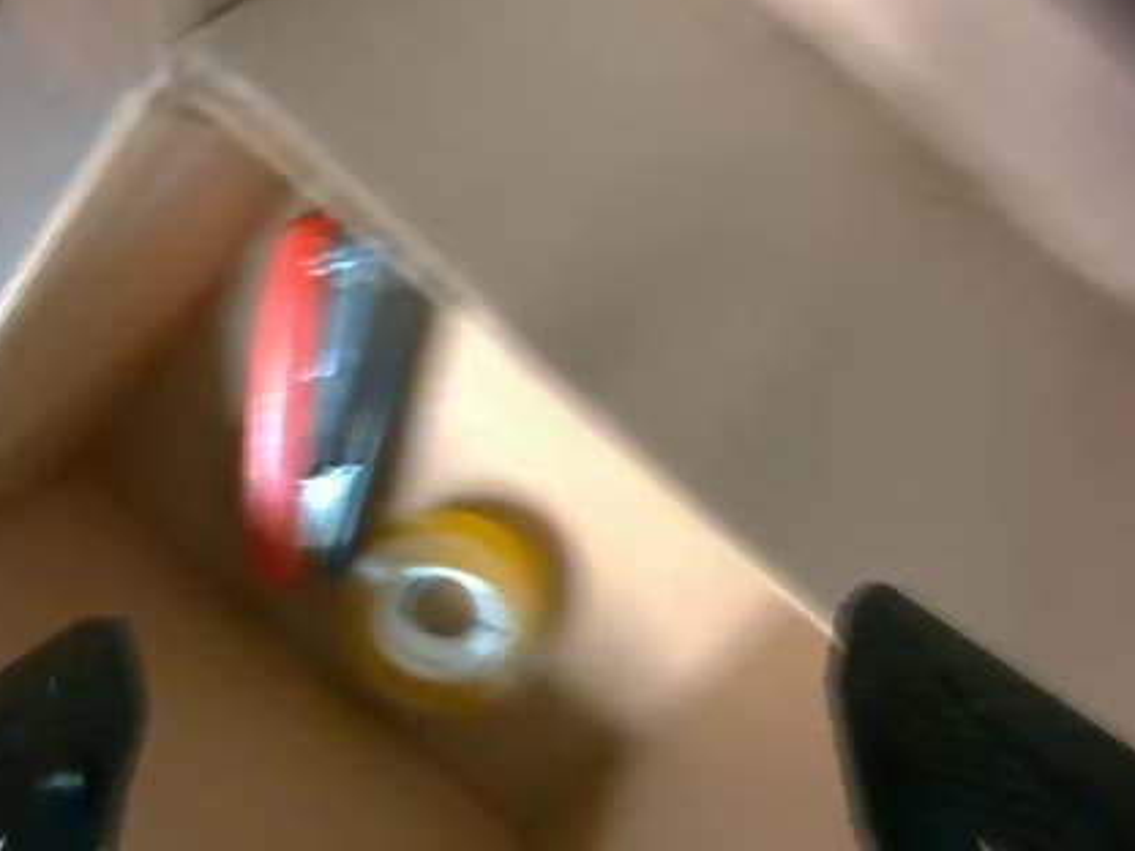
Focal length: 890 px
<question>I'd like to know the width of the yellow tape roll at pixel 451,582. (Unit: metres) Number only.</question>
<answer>0.062</answer>
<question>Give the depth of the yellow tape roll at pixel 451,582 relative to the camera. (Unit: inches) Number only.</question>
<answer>10.3</answer>
